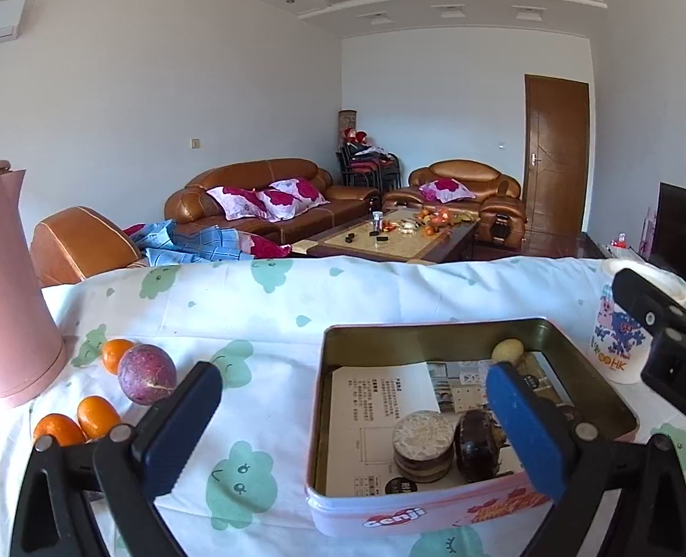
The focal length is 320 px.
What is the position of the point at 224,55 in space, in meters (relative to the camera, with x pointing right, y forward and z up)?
(-1.194, 2.441, 2.188)

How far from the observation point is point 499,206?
9.478ft

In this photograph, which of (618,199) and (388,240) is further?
(618,199)

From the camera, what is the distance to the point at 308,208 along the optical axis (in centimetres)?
287.3

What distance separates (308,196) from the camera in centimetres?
296.5

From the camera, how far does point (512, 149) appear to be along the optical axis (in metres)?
3.45

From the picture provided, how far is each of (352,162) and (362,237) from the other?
97.68 inches

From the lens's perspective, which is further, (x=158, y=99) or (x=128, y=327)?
(x=158, y=99)

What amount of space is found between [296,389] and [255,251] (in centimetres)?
135.2

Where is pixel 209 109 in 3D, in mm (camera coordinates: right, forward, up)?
(-1262, 2511, 1576)

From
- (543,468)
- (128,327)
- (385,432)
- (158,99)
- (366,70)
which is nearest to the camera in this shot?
(543,468)

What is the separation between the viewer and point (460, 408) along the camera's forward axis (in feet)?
0.71

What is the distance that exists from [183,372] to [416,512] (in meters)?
0.23

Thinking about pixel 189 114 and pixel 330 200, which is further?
pixel 330 200

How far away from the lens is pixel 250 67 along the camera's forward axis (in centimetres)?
275.0

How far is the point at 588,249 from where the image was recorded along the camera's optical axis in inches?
117.44

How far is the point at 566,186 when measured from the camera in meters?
3.29

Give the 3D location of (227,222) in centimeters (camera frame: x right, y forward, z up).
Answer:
(-82.1, 214.5, 39.7)

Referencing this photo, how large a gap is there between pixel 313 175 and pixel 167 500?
3646 mm

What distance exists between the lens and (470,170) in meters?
3.45

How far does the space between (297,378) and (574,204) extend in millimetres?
4441

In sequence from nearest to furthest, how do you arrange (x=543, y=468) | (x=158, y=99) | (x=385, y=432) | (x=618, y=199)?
(x=543, y=468)
(x=385, y=432)
(x=158, y=99)
(x=618, y=199)

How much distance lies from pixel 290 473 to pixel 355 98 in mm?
4854
